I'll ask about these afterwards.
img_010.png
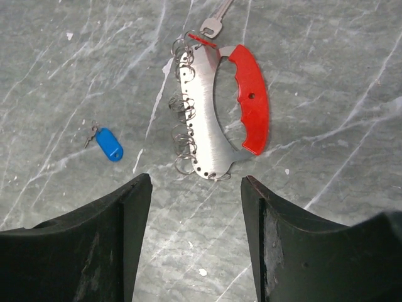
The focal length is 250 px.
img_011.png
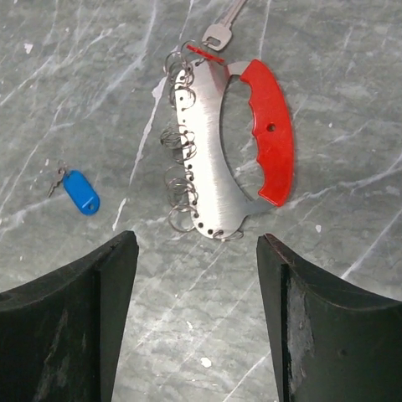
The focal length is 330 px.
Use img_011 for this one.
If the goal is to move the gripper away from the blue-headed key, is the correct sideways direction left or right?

Right

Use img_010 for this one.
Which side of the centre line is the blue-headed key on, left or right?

Left

